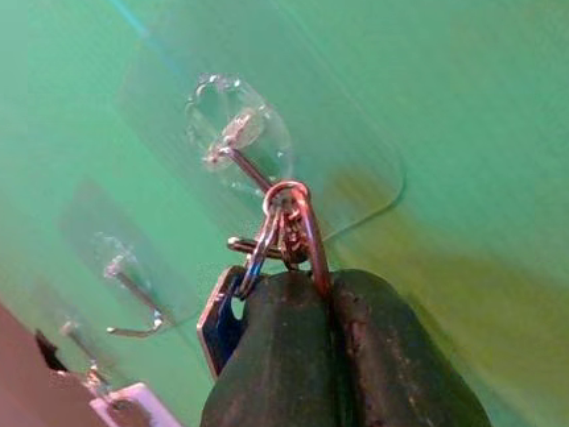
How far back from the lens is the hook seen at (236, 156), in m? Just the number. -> 0.116
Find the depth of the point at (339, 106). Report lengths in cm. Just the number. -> 9.5
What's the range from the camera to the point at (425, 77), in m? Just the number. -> 0.083
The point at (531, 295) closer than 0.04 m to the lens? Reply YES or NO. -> NO.
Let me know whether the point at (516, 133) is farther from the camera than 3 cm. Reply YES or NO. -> YES.
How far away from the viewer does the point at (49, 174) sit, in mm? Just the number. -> 180
